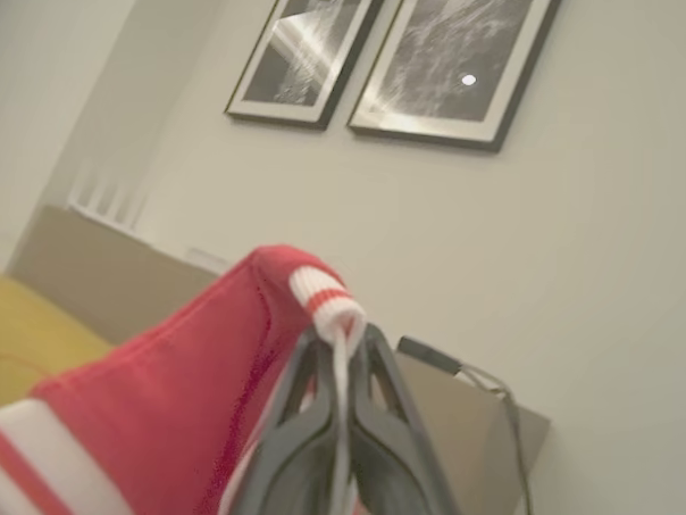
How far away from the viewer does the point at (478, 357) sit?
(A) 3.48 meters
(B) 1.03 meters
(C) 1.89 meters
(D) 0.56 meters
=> B
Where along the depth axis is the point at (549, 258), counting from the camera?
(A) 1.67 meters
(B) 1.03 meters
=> B
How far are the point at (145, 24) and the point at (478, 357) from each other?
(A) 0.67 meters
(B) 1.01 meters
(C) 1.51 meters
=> C
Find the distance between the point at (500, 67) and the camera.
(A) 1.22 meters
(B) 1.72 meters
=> A
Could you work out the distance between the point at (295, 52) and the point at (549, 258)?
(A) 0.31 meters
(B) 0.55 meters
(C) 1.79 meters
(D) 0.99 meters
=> D
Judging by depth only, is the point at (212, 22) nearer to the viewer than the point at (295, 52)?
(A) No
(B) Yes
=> A
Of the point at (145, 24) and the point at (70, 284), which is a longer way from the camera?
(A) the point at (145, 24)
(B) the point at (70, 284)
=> A
